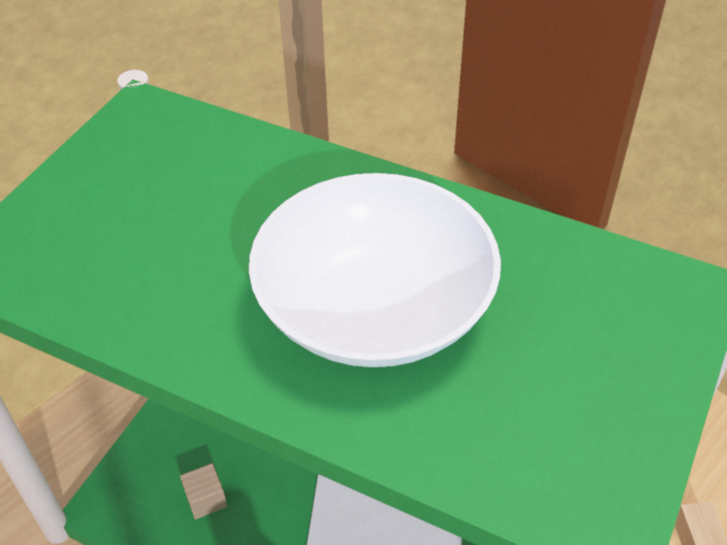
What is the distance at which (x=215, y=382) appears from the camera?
436 millimetres

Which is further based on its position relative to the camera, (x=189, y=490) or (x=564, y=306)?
(x=189, y=490)

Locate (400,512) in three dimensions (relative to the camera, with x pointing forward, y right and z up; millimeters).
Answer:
(682, 27, -176)

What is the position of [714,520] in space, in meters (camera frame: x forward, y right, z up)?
(0.669, 0.253, -0.178)

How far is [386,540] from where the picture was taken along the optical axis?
2.192 ft

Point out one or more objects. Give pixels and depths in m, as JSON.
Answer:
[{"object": "cube", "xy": [204, 490], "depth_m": 0.671}]

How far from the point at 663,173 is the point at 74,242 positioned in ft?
5.81

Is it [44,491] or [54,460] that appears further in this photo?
[54,460]

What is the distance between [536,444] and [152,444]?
40.1 centimetres

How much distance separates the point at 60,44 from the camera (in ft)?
7.92

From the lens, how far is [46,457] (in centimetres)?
73.8

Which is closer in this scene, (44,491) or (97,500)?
(44,491)

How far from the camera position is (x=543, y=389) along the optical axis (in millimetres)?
432

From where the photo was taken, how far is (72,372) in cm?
171.9

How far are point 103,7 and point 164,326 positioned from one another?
89.67 inches

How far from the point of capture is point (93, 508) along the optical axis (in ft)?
2.27

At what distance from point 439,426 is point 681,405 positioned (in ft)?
0.36

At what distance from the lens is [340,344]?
1.455 ft
